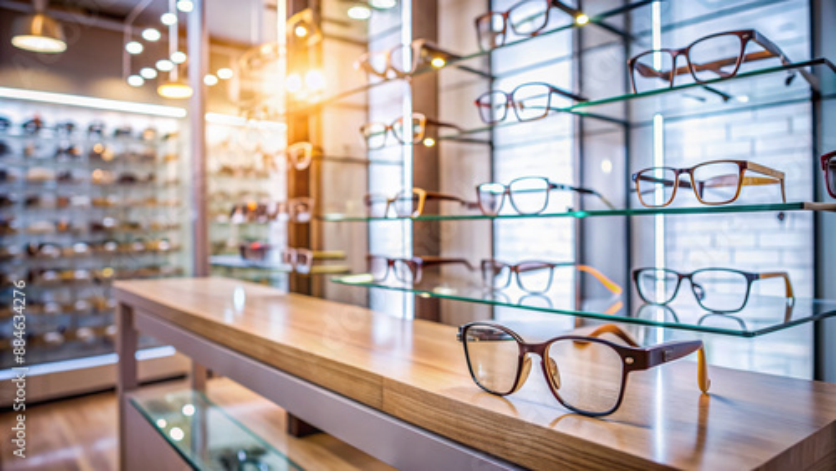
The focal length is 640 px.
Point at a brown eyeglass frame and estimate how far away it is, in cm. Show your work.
Location: (624, 351)
Opposite edges: (467, 358), (704, 361)
Span in pixels = sqrt((704 - 467)^2 + (361 - 358)^2) = 237 px
Physical span: about 16.3 cm
Depth = focal length * physical span / span in pixels = 640 * 16.3 / 237 = 44.0 cm
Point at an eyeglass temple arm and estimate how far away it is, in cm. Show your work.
Location: (676, 354)
Opposite edges: (644, 349), (708, 368)
Span in pixels = sqrt((708 - 644)^2 + (368 - 349)^2) = 67 px
Physical span: about 4.6 cm
Depth = focal length * physical span / span in pixels = 640 * 4.6 / 67 = 43.9 cm
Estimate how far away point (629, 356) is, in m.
0.44
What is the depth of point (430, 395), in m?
0.51
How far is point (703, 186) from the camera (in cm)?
58.8
